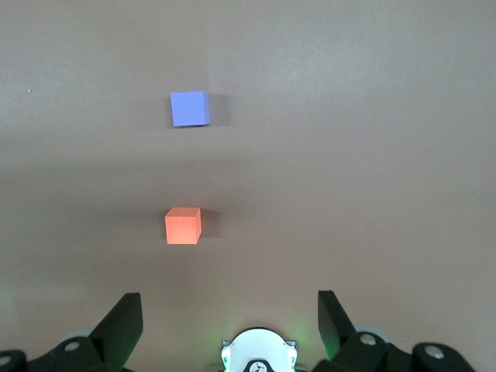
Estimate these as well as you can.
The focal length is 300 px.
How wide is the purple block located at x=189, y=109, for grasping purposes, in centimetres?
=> about 6.8 cm
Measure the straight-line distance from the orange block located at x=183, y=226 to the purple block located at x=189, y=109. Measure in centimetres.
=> about 23.2 cm
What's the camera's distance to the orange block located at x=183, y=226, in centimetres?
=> about 60.9 cm
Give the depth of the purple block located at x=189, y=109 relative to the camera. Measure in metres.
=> about 0.548 m
